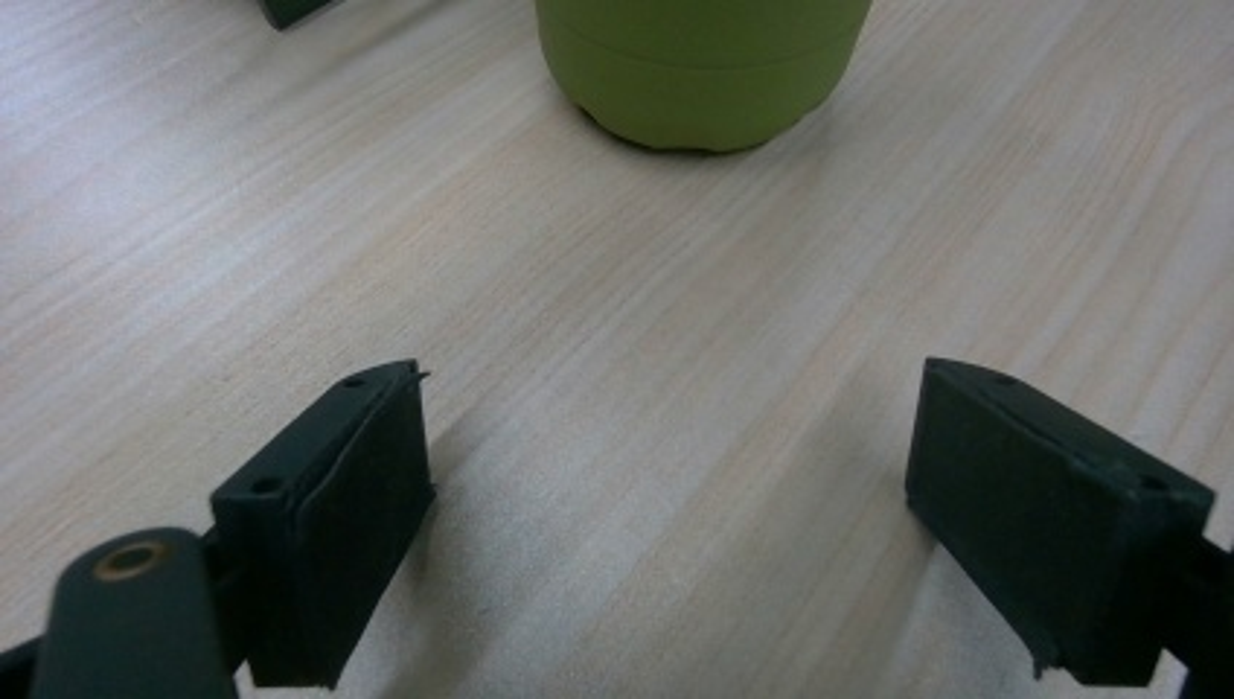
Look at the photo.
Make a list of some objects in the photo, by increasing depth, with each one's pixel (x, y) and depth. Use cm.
- black plastic object: [307, 537]; 6.9 cm
- black plastic object: [1087, 543]; 6.9 cm
- green plant pot: [659, 74]; 12.0 cm

